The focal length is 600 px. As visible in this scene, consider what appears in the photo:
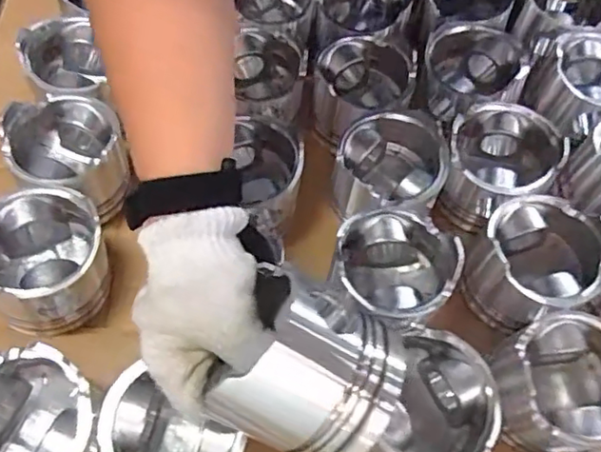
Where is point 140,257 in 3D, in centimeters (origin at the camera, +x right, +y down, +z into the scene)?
(-13.9, 2.7, 52.1)

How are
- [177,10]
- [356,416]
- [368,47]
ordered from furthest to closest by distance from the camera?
1. [368,47]
2. [177,10]
3. [356,416]

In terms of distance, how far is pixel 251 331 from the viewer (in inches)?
13.22

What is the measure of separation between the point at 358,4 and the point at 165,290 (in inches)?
16.42

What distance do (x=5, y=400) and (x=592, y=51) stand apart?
1.912 feet

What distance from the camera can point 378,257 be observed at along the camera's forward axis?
484 millimetres

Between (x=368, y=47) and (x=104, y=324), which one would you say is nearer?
(x=104, y=324)

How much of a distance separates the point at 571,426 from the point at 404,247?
0.570 ft

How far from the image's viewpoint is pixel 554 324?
1.430 ft

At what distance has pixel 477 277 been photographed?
0.494 meters

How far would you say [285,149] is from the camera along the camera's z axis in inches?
20.47

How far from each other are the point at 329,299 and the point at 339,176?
0.204 metres

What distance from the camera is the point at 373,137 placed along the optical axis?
519 mm

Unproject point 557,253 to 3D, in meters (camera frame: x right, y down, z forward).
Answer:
(0.215, 0.023, 0.508)

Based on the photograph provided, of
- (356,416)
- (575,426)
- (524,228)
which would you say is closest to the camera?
(356,416)

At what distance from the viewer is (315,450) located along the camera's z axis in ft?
1.047

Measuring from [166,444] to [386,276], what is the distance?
21.3 cm

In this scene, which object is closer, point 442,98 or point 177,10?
point 177,10

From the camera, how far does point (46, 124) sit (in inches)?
20.60

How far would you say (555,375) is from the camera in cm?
47.0

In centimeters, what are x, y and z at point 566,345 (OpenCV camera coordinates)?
(18.9, 8.5, 43.4)

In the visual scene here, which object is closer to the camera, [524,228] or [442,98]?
[524,228]
